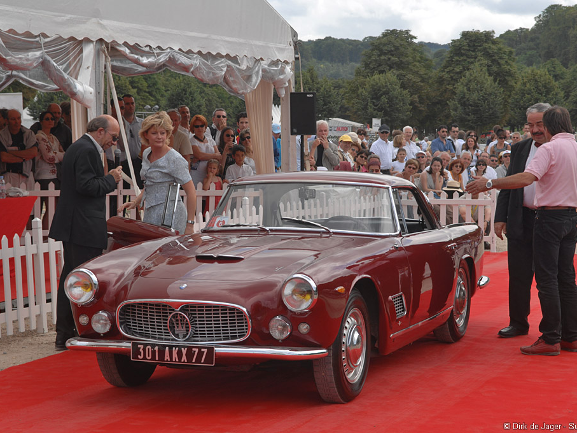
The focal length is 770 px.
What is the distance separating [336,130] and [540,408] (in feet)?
154

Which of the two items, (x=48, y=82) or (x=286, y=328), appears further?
(x=48, y=82)

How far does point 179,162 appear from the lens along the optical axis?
7.12 metres

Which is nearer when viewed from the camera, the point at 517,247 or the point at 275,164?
the point at 517,247

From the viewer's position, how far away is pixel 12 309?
7.50 metres

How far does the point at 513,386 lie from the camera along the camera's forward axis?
17.3 feet

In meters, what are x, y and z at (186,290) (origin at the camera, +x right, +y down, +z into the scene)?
(-0.62, 0.45, 4.68)

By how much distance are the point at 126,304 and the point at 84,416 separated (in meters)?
0.71

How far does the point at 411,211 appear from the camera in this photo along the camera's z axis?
743 cm

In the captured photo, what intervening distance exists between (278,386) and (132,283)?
1263mm

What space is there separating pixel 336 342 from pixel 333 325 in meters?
0.13

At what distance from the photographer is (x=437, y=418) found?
4.53m

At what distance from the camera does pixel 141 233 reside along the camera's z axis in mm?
6514

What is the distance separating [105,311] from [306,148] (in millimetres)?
13083

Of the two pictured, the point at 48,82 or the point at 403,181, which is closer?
the point at 403,181

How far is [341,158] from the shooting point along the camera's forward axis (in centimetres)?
1534

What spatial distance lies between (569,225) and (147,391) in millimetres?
3607

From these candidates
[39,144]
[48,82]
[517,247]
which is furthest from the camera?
[48,82]

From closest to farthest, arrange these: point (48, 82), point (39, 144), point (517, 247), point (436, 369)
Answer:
1. point (436, 369)
2. point (517, 247)
3. point (39, 144)
4. point (48, 82)

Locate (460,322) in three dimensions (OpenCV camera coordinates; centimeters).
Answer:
(155, 96, 693)

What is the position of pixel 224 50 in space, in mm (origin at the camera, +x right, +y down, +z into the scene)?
(-920, -2374, 11027)

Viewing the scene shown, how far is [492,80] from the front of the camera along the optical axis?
7952 cm

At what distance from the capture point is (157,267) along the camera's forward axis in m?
5.06
